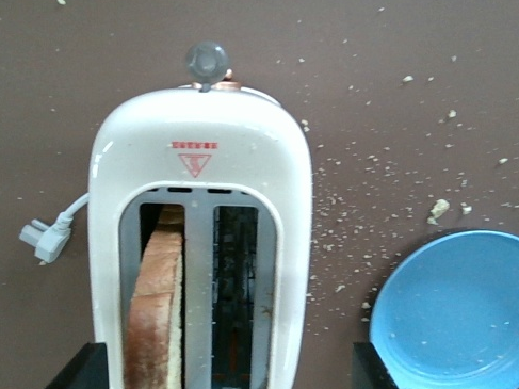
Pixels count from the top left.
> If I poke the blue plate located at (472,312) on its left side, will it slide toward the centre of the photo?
No
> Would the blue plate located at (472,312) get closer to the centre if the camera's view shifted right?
Yes
